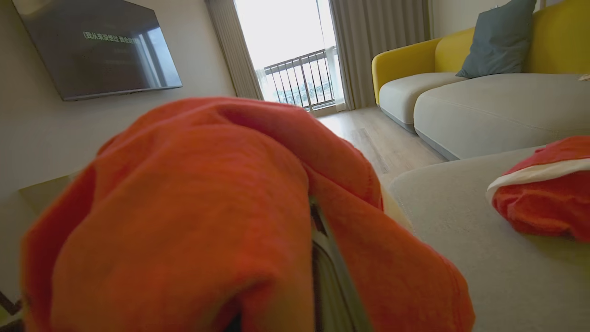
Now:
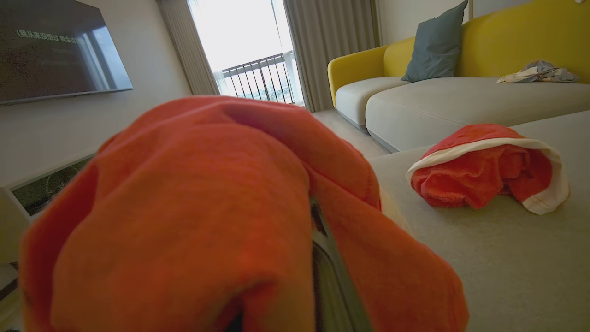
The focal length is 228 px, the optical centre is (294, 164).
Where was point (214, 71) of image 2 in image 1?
[256, 68]
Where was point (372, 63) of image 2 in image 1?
[422, 57]
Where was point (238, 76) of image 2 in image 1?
[279, 73]
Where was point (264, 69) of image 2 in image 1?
[305, 65]
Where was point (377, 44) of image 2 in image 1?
[427, 37]
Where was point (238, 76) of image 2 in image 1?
[280, 73]
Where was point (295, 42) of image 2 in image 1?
[338, 37]
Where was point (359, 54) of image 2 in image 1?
[407, 48]
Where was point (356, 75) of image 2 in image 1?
[403, 71]
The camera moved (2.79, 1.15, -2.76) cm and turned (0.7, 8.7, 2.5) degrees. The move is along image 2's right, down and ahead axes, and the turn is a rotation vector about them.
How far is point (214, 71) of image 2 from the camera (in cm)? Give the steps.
Same point in image 1: (256, 68)
Lens distortion: small
Without the rotation = (256, 68) rotated by (-0.7, -8.7, -2.5) degrees = (215, 70)
Parallax in x = 215 - 214 = 1 px, too small to triangulate
Depth ≈ 328.1 cm
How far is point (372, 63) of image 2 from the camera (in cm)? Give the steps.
Same point in image 1: (422, 57)
Lens distortion: small
Without the rotation = (422, 57) rotated by (-0.7, -8.7, -2.5) degrees = (375, 63)
Parallax in x = 375 - 372 = 3 px, too small to triangulate
Depth ≈ 253.6 cm
